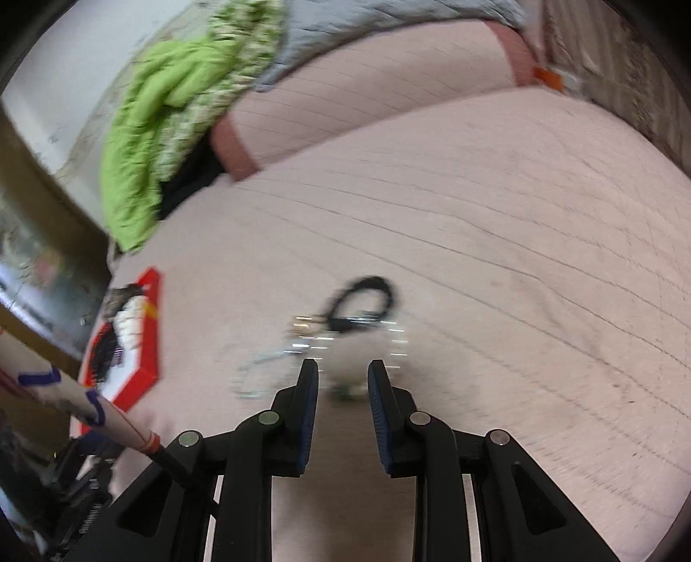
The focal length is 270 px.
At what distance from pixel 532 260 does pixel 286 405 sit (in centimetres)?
19.4

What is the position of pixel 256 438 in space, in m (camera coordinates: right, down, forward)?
(-0.025, 0.041, 0.067)

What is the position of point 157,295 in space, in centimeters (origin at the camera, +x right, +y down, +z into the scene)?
(-31.2, -0.5, 37.3)

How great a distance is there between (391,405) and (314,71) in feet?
1.93

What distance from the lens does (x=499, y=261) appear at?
0.18 m

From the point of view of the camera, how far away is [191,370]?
251 mm

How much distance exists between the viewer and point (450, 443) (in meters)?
0.06

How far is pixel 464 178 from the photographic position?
0.24 meters

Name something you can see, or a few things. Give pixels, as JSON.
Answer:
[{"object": "black hair tie", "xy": [367, 298]}]

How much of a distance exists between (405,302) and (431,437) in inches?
5.32

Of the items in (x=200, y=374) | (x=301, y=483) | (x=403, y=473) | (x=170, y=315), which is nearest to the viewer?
(x=403, y=473)

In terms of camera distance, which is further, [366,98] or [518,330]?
[366,98]

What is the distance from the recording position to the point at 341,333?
20.3 centimetres

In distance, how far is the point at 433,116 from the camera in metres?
0.35

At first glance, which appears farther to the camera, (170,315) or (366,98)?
(366,98)

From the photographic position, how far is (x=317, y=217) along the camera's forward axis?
0.30m

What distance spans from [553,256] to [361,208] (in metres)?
0.20

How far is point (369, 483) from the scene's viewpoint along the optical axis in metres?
0.13
